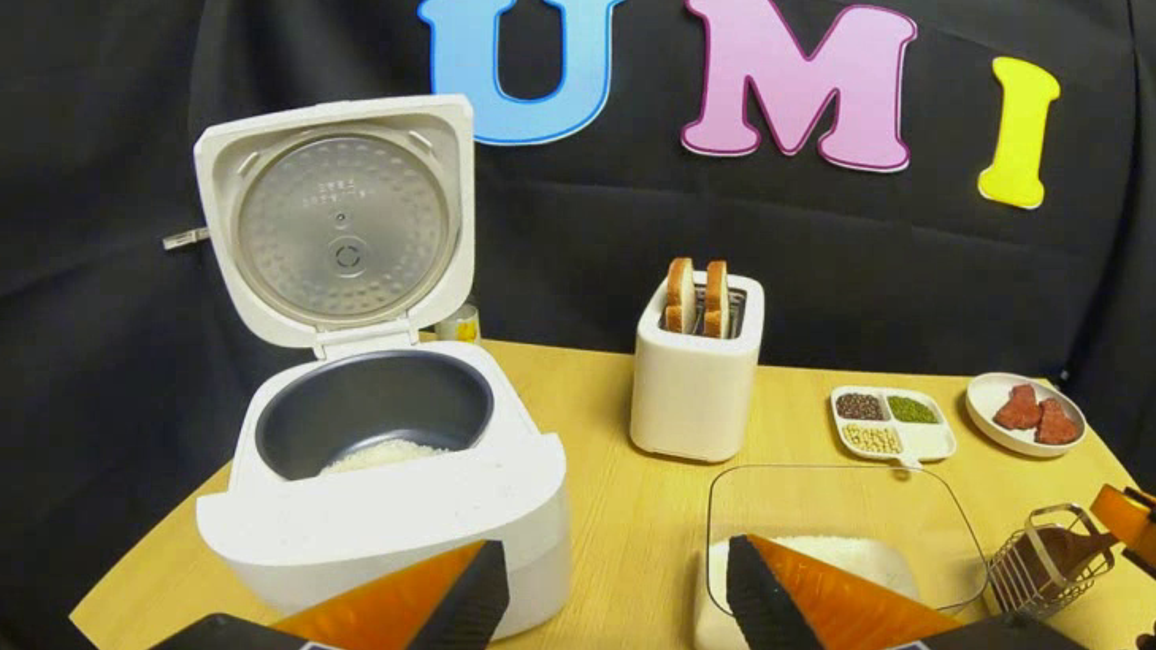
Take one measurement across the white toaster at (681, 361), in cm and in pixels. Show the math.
Physical span: about 11.2 cm
Edges: (635, 355), (753, 372)
Apparent span = sqrt((753 - 635)^2 + (372 - 355)^2) = 119 px
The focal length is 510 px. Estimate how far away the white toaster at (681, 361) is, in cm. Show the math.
Depth = focal length * physical span / apparent span = 510 * 11.2 / 119 = 48.0 cm
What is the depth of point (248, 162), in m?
0.309
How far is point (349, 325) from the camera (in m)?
0.430
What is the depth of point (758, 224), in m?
0.674
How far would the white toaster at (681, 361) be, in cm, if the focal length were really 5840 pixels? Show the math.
Depth = focal length * physical span / apparent span = 5840 * 11.2 / 119 = 549.6 cm
